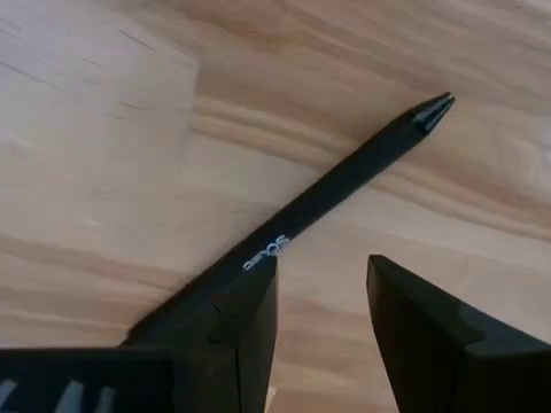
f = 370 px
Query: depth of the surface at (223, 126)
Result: The surface at (223, 126) sits about 11.4 centimeters away.
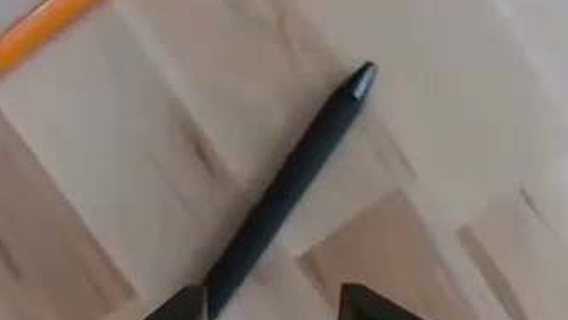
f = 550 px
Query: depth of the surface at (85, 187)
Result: The surface at (85, 187) sits about 15.5 centimeters away.
